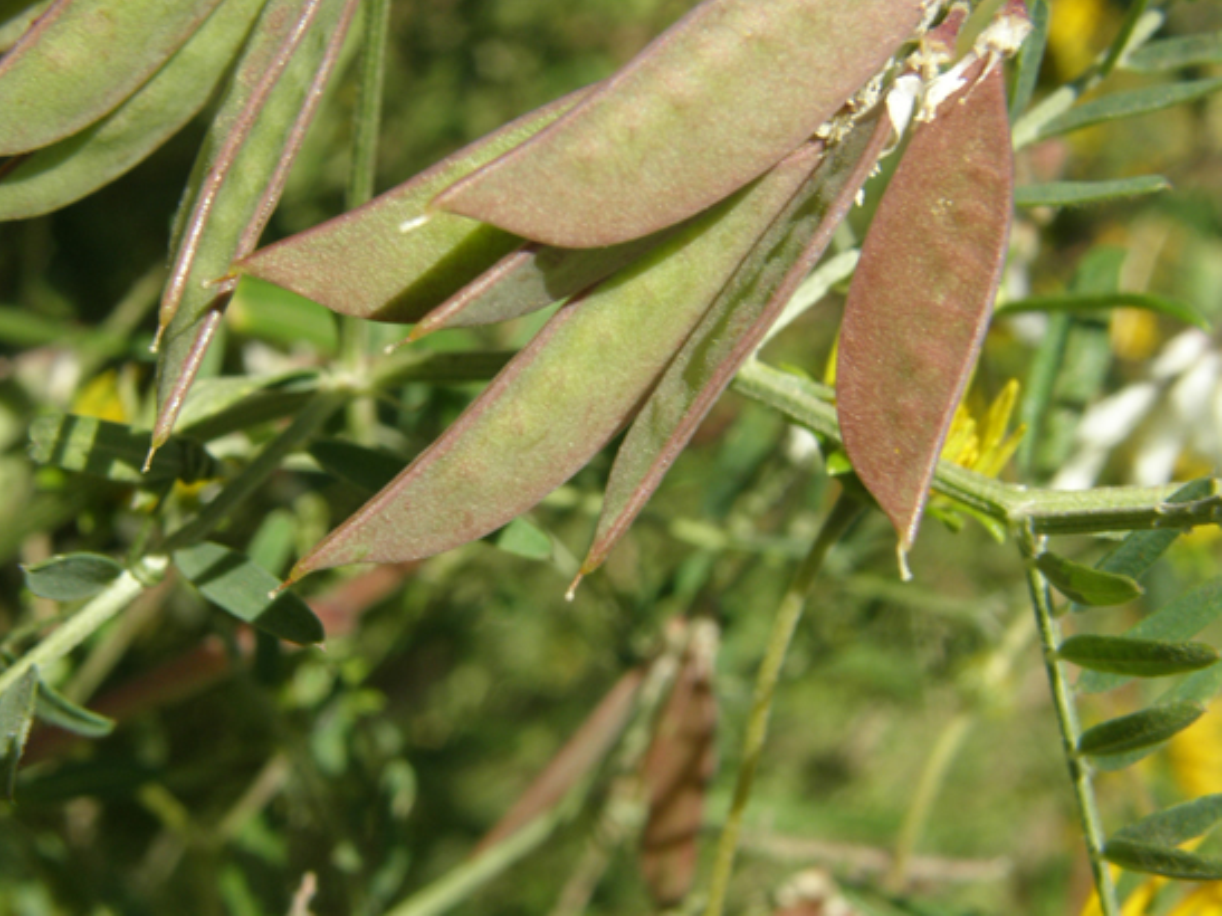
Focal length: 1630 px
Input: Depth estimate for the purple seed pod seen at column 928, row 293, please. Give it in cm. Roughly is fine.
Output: 7
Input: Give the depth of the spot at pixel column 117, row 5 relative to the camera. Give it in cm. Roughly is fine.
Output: 8
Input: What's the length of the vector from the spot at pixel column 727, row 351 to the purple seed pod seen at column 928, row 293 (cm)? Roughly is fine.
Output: 1
